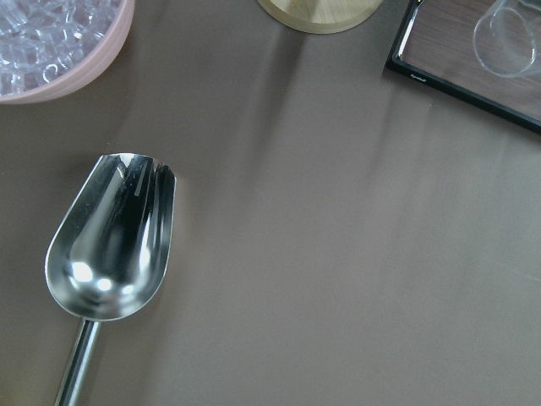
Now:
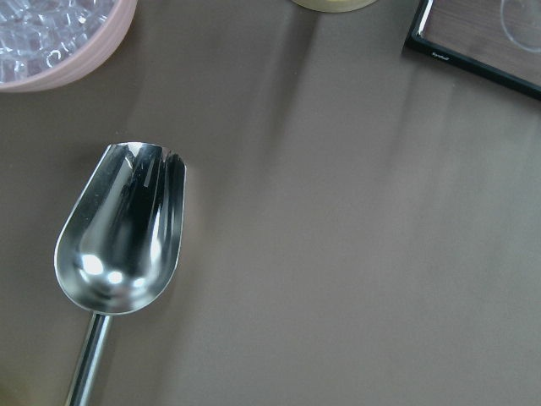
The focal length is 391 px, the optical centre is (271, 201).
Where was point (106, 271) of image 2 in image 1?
[96, 278]
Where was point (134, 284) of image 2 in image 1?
[123, 291]
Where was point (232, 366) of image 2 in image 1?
[217, 371]
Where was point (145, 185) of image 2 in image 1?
[136, 194]
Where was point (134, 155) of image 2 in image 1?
[126, 165]
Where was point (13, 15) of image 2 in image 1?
[10, 29]
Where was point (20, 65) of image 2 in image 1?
[17, 78]
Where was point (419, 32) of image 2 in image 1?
[399, 55]
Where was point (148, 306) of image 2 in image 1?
[136, 313]
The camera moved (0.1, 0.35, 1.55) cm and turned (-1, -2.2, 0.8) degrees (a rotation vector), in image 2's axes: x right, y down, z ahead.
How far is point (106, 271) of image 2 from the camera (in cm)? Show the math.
Match in image 1: (96, 278)
Lens distortion: small
With the camera's turn undone = (96, 278) rotated by (1, 2.2, -0.8) degrees = (115, 272)
Disparity in x = 115 - 106 = 9 px, too small to triangulate
Depth ~ 32.6 cm
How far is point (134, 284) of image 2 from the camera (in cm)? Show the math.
Match in image 1: (123, 291)
Lens distortion: small
With the camera's turn undone = (123, 291) rotated by (1, 2.2, -0.8) degrees = (142, 285)
Disparity in x = 142 - 134 = 8 px, too small to triangulate
Depth ~ 33.1 cm
